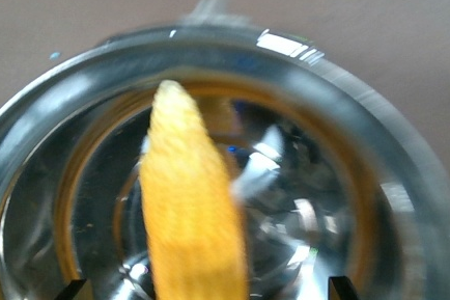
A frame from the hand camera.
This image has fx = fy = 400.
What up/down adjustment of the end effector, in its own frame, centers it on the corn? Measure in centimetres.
Up: 1 cm
